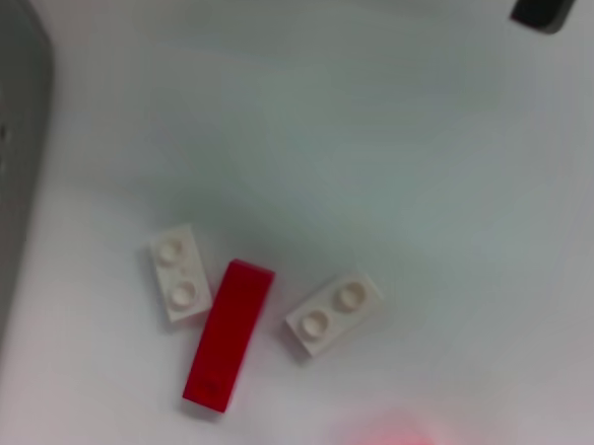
Which of the spot at pixel [563, 62] and the long red block seen at [227, 336] is the camera farther from?
spot at pixel [563, 62]
distance from the spot at pixel [556, 290] to the long red block seen at [227, 336]? Use inches. Digits only.
4.4
How far into the scene is the spot at pixel [395, 49], counting from the camera? Use inches. Digits only.
9.4
